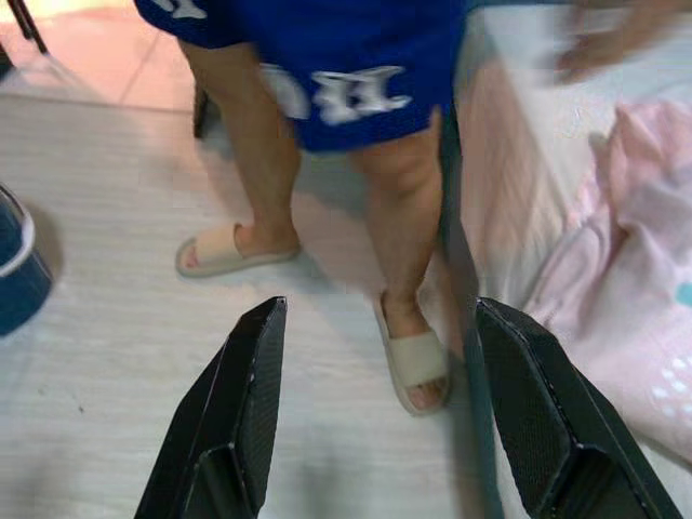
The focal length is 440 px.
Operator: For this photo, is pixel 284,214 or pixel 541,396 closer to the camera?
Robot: Pixel 541,396
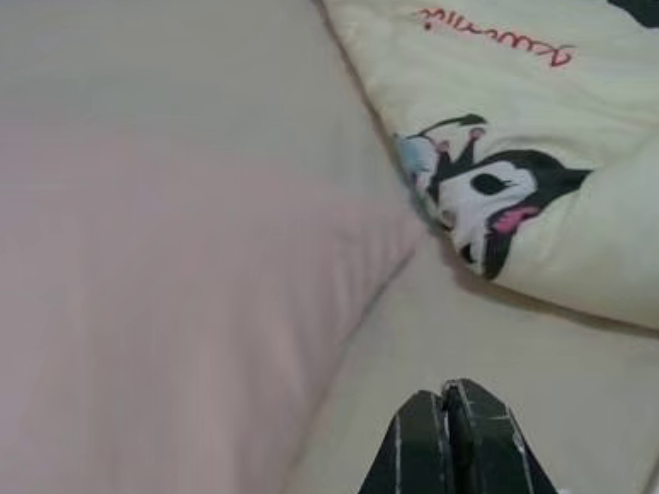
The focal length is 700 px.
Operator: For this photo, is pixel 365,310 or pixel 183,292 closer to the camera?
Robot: Pixel 183,292
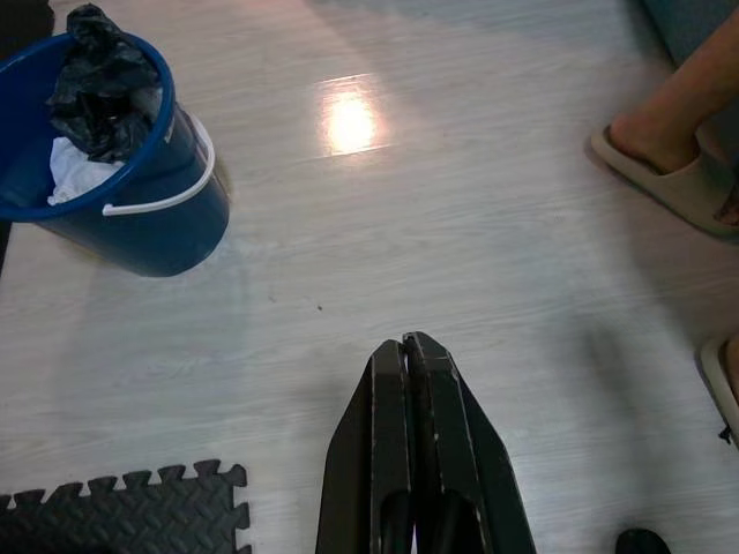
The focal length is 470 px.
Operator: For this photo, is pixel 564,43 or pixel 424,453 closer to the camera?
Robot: Pixel 424,453
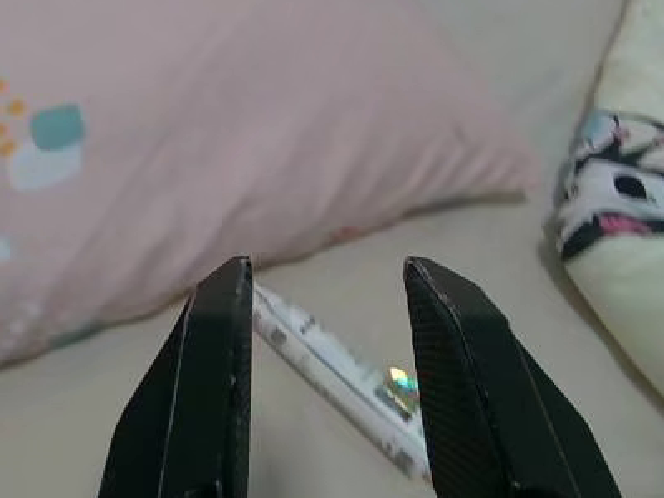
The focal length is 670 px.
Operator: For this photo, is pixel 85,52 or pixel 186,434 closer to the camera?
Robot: Pixel 186,434
